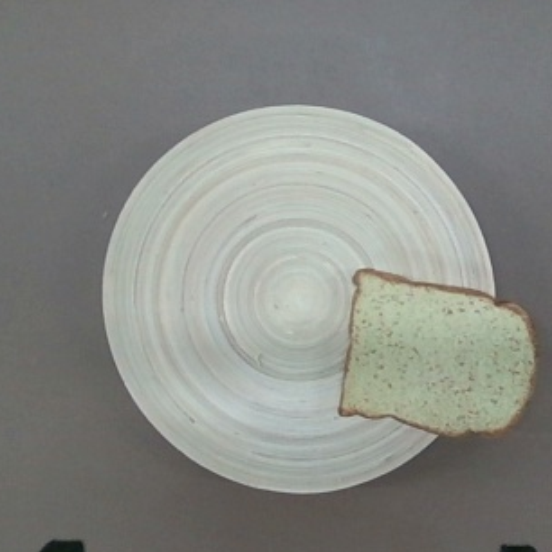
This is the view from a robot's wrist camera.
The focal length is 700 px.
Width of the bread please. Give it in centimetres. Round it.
14 centimetres.
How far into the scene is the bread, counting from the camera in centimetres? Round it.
52 centimetres.
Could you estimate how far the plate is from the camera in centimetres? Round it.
55 centimetres.
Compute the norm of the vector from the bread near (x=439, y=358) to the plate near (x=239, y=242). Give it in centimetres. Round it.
18 centimetres.
